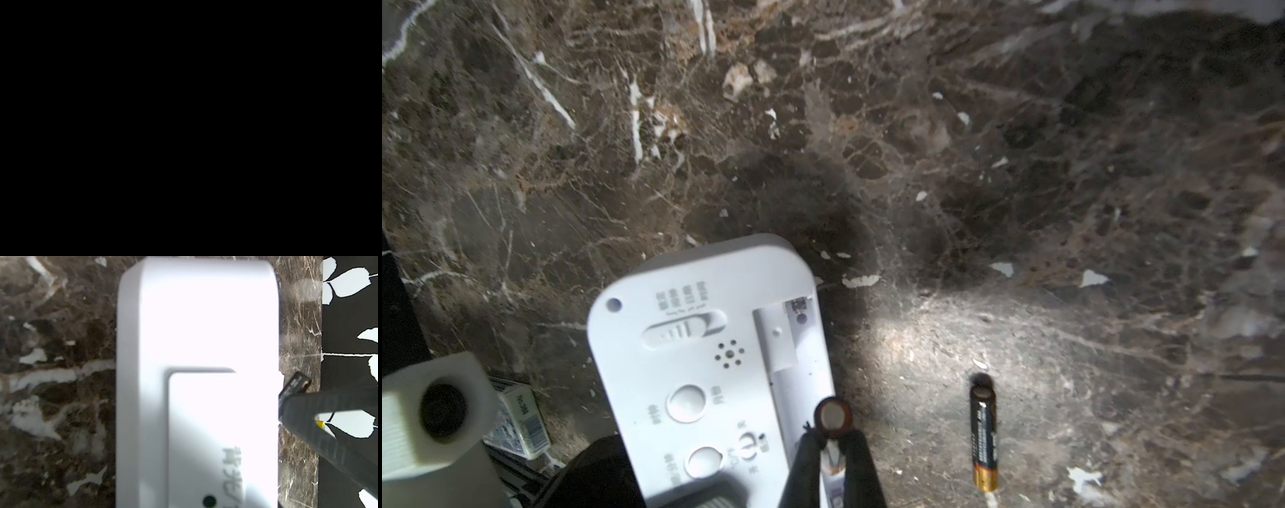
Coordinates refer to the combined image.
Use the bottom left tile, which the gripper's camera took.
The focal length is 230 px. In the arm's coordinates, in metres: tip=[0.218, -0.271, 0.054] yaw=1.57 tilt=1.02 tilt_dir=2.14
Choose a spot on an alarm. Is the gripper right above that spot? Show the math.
Alarm: pixel (197, 362)
Going straight down, the gripper lands at: (122, 469)
Gap right in the image ≈ -0.023 m (measured parallel to the ground, though from here the point appears right of the landing spot)
Gap up in the image ≈ 0.050 m
Image right, in the arm's axes = (cos(yaw), sin(yaw)) = (cos(1.57), sin(1.57)) = (0.001, 1.000)
Image up, in the arm's axes = (-sin(yaw), cos(yaw)) = (-1.000, 0.001)
Move = gap right × image right + gap up × image up = -0.023 × (0.001, 1.000) + 0.050 × (-1.000, 0.001) = (-0.050, -0.023) m
New position = tip + move = (0.218, -0.271) + (-0.050, -0.023) = (0.168, -0.294) m
Length of the move = √((-0.050)² + (-0.023)²) = 0.055 m
Lined up (within 0.02 m)? 0.055 ≥ 0.02, so no
